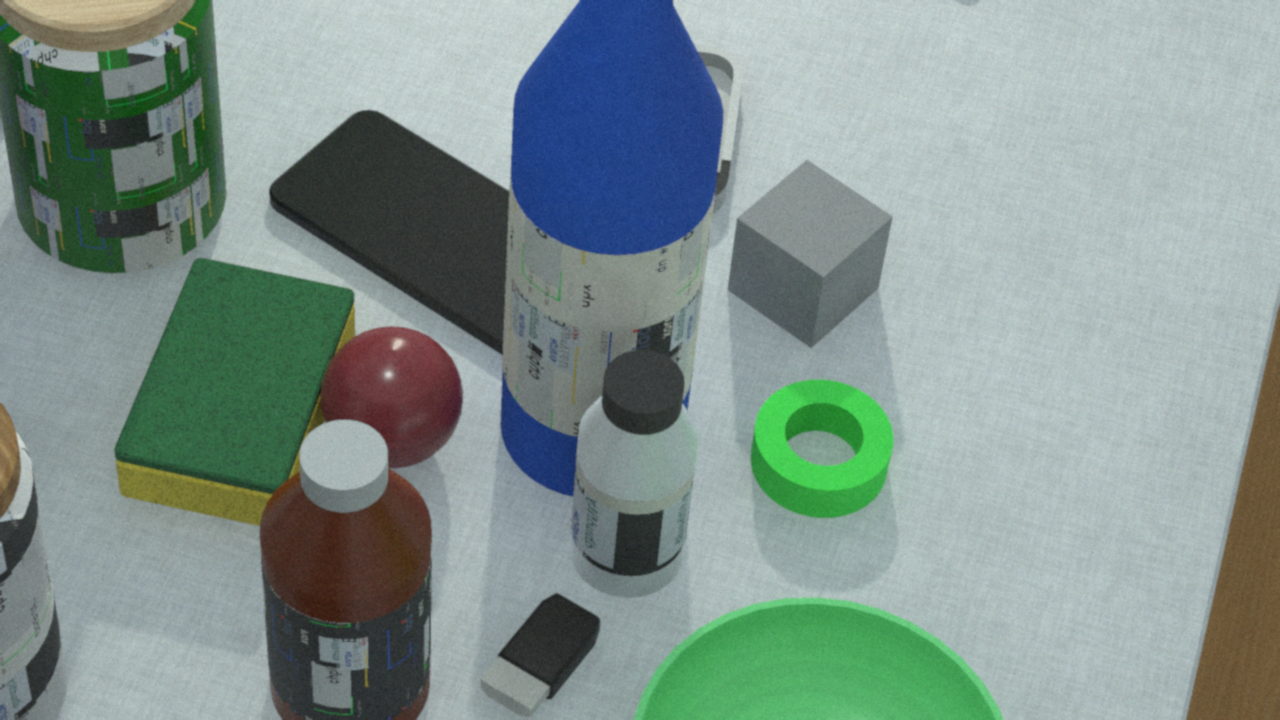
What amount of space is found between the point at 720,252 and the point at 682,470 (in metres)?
0.191

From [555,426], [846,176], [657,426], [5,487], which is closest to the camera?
[5,487]

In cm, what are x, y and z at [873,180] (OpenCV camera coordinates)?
(10.4, -8.0, 127.2)

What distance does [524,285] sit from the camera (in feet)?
3.523

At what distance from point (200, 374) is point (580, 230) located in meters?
0.198

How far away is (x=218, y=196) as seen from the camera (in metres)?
1.215

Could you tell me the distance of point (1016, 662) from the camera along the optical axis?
3.662 ft

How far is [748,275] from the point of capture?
1.209m

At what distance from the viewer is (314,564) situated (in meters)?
0.991

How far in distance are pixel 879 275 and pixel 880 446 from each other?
0.327 feet

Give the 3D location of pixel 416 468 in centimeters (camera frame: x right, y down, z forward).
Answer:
(-9.0, 4.4, 115.7)

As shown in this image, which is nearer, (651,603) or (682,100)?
(682,100)

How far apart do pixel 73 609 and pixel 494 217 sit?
256 millimetres

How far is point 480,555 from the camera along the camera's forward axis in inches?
44.56

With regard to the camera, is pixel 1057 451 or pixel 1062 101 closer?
pixel 1057 451

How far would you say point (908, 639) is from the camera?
1.080 metres

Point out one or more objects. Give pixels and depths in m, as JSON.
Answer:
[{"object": "sponge", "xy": [232, 390], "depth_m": 1.137}, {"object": "phone", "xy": [406, 218], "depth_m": 1.229}]

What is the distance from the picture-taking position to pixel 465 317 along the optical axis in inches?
47.14
